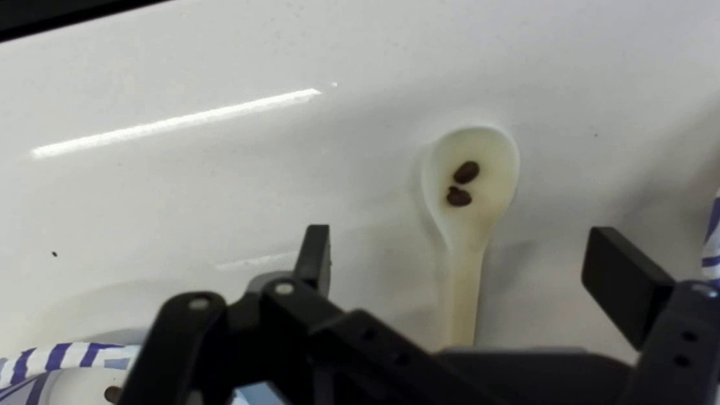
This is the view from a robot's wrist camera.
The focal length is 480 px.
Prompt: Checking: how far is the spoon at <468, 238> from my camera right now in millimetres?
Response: Approx. 190 millimetres

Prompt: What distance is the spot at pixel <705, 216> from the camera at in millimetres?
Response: Approx. 192 millimetres

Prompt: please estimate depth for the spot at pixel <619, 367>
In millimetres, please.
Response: Approx. 92 millimetres

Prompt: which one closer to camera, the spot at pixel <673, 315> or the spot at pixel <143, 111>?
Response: The spot at pixel <673, 315>

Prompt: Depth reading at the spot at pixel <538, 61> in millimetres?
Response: Approx. 169 millimetres

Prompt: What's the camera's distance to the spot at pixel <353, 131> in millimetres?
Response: Approx. 181 millimetres

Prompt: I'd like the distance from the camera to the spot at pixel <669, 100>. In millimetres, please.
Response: Approx. 173 millimetres

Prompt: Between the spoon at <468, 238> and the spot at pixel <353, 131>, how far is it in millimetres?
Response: Approx. 63 millimetres

